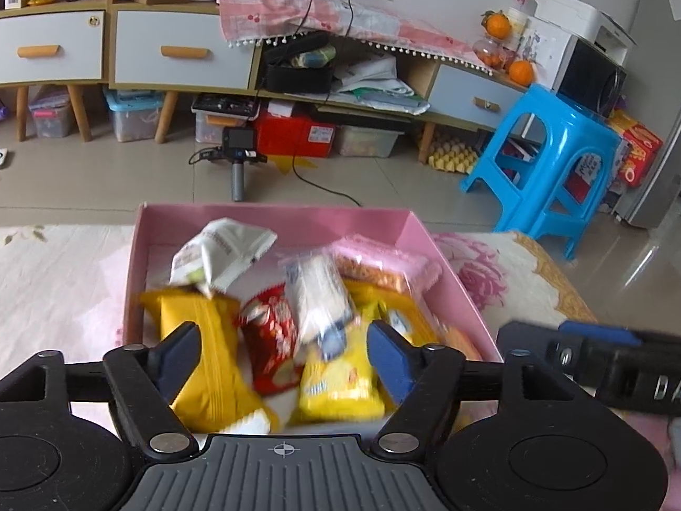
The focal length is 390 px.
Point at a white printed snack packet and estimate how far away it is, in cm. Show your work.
Pixel: (226, 248)
Opposite edges: (198, 234), (239, 275)
Span in pixels = sqrt((239 - 198)^2 + (275 - 234)^2) = 58 px
Real span: about 3.8 cm
Distance = focal length * real span / span in pixels = 390 * 3.8 / 58 = 25.6 cm
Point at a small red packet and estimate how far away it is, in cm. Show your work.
Pixel: (266, 321)
Opposite edges: (258, 294), (283, 390)
Span in pixels = sqrt((283 - 258)^2 + (390 - 294)^2) = 99 px
Real span: about 6.5 cm
Distance = focal length * real span / span in pixels = 390 * 6.5 / 99 = 25.6 cm
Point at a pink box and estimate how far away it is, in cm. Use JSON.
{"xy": [165, 227], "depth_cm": 31.3}
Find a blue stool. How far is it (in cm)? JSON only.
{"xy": [575, 132], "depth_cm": 81.7}
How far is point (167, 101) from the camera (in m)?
0.993
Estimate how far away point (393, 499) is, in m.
0.046
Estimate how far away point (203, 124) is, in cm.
106.5
